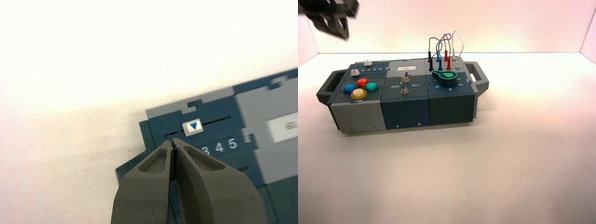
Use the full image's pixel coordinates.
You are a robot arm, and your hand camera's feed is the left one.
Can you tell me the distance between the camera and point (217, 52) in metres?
0.32

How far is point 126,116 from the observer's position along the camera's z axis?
1.031 feet

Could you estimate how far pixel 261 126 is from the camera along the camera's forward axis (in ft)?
0.70

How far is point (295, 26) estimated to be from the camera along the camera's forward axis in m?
0.32

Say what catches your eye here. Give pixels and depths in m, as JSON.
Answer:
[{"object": "top slider", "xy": [193, 126], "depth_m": 0.214}]

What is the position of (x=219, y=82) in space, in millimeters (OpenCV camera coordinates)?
(110, -47, 315)

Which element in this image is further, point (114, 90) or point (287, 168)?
point (114, 90)

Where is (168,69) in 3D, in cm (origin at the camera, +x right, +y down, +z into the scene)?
(3.1, -6.8, 32.2)

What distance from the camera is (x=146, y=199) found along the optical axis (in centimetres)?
7.1

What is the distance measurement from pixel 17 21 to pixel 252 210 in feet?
1.39

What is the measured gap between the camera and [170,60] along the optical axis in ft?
1.06

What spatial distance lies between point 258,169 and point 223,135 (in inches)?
1.94

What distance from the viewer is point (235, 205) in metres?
0.07

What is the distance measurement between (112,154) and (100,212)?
83 mm

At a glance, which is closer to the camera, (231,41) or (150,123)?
(150,123)

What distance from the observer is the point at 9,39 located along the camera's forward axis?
0.34 metres

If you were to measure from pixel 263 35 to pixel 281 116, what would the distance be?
0.569 feet

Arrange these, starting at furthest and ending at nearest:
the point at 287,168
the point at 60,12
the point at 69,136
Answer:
the point at 60,12 → the point at 69,136 → the point at 287,168
